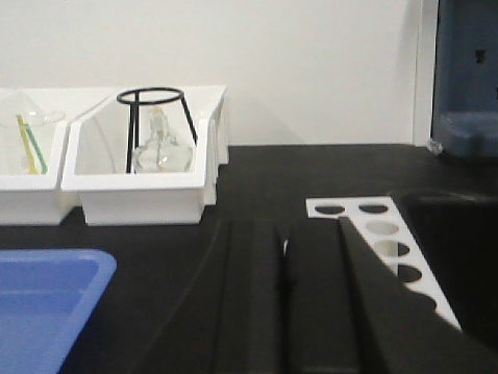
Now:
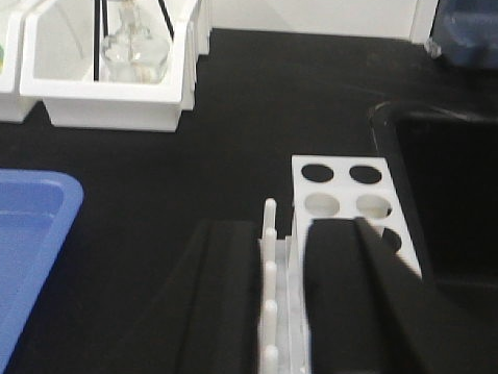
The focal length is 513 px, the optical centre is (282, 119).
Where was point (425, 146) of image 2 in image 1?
[439, 229]
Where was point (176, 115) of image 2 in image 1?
[200, 207]
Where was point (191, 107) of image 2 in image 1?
[213, 202]
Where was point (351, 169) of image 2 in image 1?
[361, 209]
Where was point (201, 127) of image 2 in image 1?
[223, 218]
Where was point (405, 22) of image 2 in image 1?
[406, 128]
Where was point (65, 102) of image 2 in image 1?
[100, 196]
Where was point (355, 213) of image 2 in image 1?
[367, 237]
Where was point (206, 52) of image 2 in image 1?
[226, 162]
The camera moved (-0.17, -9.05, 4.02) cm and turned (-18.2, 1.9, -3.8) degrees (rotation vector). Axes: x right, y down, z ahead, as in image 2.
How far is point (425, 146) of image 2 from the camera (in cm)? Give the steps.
Match in image 1: (439, 229)
Lens distortion: small
Corrected for the turn = (439, 229) rotated by (18.2, -1.9, 3.8) degrees = (416, 73)
Parallax in y = 73 - 146 = -73 px
Pixels from centre = 73 - 119 = -46 px
Depth = (focal length * move down - pixels from centre * move ahead) / parallax = (513 * (-9.05) - (-46) * 4.02) / (-73) = (-4642.65 - (-184.92)) / (-73) = -4457.73 / (-73) = 61.1 cm
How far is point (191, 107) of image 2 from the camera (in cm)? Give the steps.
Match in image 1: (213, 202)
Lens distortion: small
Corrected for the turn = (213, 202) rotated by (18.2, -1.9, 3.8) degrees = (195, 32)
Parallax in y = 32 - 107 = -75 px
Pixels from centre = 32 - 119 = -87 px
Depth = (focal length * move down - pixels from centre * move ahead) / parallax = (513 * (-9.05) - (-87) * 4.02) / (-75) = (-4642.65 - (-349.74)) / (-75) = -4292.91 / (-75) = 57.2 cm
